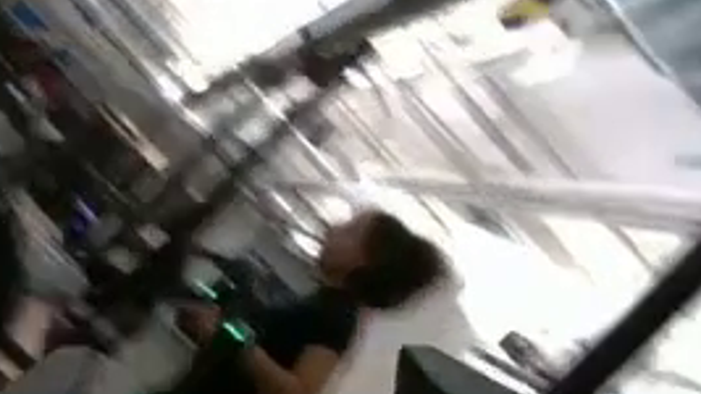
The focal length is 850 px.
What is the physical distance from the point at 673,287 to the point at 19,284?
21.84 inches

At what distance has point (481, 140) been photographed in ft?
15.525

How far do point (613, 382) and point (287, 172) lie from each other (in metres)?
4.423

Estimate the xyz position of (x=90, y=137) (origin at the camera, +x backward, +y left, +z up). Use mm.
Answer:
(-4693, 1479, 342)

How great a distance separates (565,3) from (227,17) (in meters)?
1.977

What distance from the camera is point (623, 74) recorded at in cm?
366.1

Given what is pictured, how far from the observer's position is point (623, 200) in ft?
13.580

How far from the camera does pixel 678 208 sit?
12.812 feet

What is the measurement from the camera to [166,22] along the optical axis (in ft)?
15.754

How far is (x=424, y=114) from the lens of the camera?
489.2 centimetres

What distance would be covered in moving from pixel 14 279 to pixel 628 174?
3821 mm

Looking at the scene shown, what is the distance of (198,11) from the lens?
483.7cm

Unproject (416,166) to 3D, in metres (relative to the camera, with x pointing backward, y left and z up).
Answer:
(-5.151, -0.353, 0.171)

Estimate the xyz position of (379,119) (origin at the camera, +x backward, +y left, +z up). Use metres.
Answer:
(-5.124, -0.141, 0.448)

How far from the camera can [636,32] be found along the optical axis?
110.16 inches

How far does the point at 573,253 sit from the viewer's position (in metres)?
4.837
